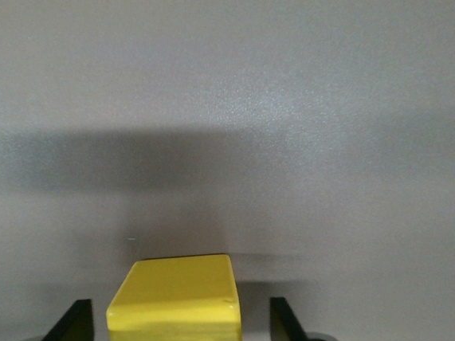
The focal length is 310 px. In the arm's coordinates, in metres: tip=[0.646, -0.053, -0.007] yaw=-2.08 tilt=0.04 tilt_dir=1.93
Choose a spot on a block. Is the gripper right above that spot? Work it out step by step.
Block: pixel (178, 319)
Spot straight below the gripper: (181, 304)
Error right in the picture ≈ 0.003 m
Error up in the picture ≈ 0.020 m (as if seen from straight overhead; perspective puts the point's pixel below the landing spot)
Picture right, in the arm's axes = (cos(yaw), sin(yaw)) = (cos(-2.08), sin(-2.08)) = (-0.487, -0.873)
Picture up, in the arm's axes = (-sin(yaw), cos(yaw)) = (0.873, -0.487)
Move = error right · picture right + error up · picture up = 0.003 · (-0.487, -0.873) + 0.020 · (0.873, -0.487) = (0.016, -0.012) m
Goal = tip + move = (0.646, -0.053) + (0.016, -0.012) = (0.662, -0.065) m
Length of the move = √(0.016² + (-0.012)²) = 0.02000 m
Lined up (within 0.02 m)? 0.02000 ≥ 0.02, so no
